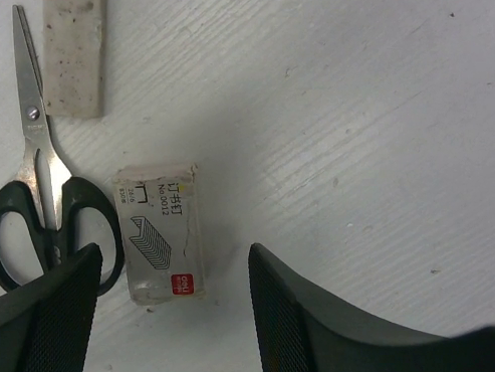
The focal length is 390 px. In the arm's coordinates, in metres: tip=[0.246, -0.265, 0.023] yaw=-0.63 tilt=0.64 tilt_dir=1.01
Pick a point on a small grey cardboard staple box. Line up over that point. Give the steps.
Small grey cardboard staple box: at (156, 197)
Where the gripper would land: (171, 265)
Error right in the image ≈ -0.006 m
Error up in the image ≈ 0.027 m
Image right, in the arm's axes = (cos(yaw), sin(yaw)) = (cos(-0.63), sin(-0.63)) = (0.808, -0.589)
Image up, in the arm's axes = (-sin(yaw), cos(yaw)) = (0.589, 0.808)
Move = error right · image right + error up · image up = -0.006 · (0.808, -0.589) + 0.027 · (0.589, 0.808) = (0.011, 0.025) m
Goal = tip + move = (0.246, -0.265) + (0.011, 0.025) = (0.257, -0.240) m
Distance to move = √(0.011² + 0.025²) = 0.027 m
Lined up before moving (within 0.02 m)? 0.027 ≥ 0.02, so no
